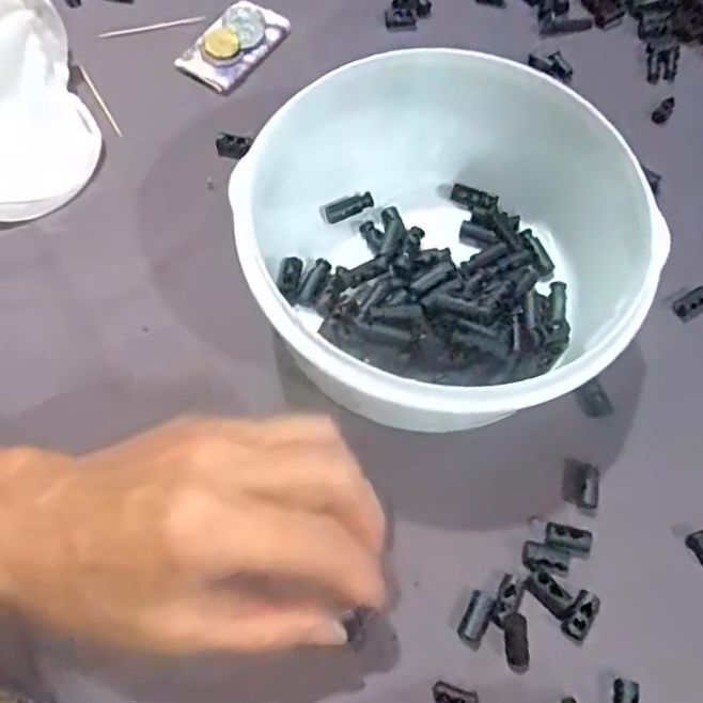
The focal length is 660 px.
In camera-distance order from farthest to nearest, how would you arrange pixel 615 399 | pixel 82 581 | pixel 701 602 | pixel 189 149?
pixel 189 149
pixel 615 399
pixel 701 602
pixel 82 581

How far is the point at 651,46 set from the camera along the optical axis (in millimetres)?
392

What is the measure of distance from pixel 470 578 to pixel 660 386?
5.08 inches

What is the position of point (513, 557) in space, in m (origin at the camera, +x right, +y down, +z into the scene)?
(0.068, 0.086, 0.278)

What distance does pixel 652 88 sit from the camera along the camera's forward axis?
14.96 inches

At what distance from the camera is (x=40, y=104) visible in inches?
13.69

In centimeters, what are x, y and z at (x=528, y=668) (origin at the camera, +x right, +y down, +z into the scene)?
(7.0, 12.5, 26.3)

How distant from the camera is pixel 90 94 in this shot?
0.36 meters

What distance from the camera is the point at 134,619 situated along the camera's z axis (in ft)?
0.67

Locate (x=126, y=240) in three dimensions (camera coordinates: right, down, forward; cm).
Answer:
(-11.3, -5.6, 33.4)

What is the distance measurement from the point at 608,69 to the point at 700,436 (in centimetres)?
21.9

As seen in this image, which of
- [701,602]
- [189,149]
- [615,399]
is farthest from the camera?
[189,149]

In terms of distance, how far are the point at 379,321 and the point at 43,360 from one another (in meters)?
0.16

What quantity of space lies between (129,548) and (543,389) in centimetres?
14.4

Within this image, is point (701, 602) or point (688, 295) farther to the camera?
point (688, 295)

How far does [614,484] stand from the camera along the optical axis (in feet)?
0.96

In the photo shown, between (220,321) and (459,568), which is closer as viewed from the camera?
(459,568)

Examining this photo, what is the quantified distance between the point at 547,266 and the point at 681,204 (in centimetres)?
8.7

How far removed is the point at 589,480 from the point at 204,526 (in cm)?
17.2

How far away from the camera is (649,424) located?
1.004 feet

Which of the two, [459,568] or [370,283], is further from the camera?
[370,283]

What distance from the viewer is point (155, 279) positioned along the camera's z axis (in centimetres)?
32.9

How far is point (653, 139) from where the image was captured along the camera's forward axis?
0.36 metres
